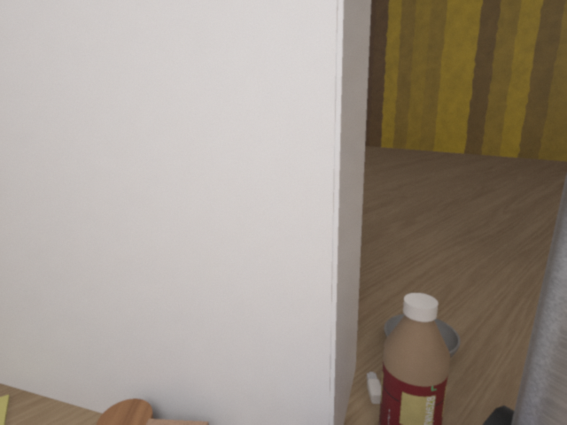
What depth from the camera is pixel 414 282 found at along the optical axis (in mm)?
756

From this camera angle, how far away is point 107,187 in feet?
1.153

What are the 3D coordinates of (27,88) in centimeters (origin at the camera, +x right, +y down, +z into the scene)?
(-23.9, -11.6, 34.9)

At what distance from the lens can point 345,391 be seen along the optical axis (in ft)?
1.370

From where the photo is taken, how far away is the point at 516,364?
518 millimetres

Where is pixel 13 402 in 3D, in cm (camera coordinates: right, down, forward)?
(-33.8, 23.8, 46.8)

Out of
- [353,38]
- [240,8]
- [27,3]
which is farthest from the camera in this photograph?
[27,3]

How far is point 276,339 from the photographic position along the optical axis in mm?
338

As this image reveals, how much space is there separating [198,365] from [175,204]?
16.9cm

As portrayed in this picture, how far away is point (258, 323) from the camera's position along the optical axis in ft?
1.114

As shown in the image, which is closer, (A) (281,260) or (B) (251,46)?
(B) (251,46)

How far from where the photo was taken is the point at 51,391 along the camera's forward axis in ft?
1.541

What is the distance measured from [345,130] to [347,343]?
0.239 metres

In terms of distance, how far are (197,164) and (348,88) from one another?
138mm

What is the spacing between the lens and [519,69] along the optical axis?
2.237 meters

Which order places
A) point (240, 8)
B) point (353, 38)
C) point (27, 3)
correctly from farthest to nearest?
point (27, 3), point (353, 38), point (240, 8)

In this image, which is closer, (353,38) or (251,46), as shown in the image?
(251,46)

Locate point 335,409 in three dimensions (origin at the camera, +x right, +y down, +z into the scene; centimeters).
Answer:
(4.9, 18.6, 35.3)

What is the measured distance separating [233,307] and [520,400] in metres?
0.225

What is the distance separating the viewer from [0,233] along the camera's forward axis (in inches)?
16.45

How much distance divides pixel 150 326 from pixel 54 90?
0.243 m

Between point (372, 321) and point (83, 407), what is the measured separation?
0.432 metres
